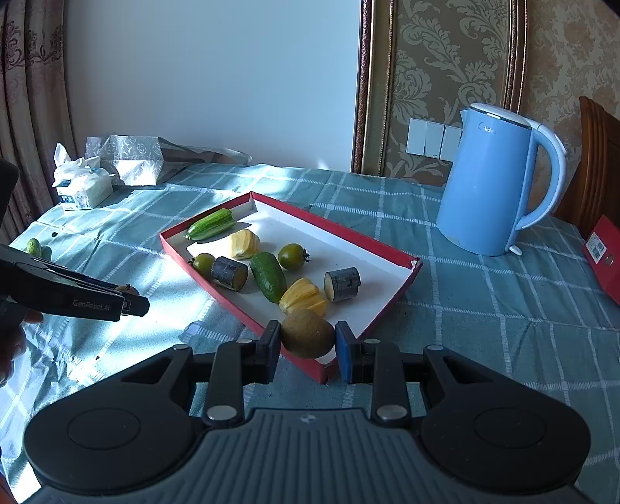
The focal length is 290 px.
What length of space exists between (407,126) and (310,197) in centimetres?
31.4

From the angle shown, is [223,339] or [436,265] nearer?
[223,339]

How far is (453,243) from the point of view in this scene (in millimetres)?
441

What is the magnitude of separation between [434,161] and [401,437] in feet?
2.380

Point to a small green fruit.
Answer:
(34, 246)

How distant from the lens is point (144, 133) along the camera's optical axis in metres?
0.854

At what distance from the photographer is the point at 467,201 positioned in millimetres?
406

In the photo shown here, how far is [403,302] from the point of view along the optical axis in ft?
1.104

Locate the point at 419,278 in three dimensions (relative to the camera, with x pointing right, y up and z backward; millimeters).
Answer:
(153, -28, -372)

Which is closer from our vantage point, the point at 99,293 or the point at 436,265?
the point at 99,293

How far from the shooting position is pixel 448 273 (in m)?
0.379

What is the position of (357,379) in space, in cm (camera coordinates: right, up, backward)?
(1.7, -4.2, -9.3)

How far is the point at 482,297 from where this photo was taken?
1.118 ft

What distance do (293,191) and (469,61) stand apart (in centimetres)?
52.5

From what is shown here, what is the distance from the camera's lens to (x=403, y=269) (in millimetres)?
355

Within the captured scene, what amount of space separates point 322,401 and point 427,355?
18.7 centimetres

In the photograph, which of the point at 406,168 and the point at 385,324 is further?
the point at 406,168

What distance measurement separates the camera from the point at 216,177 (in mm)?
632
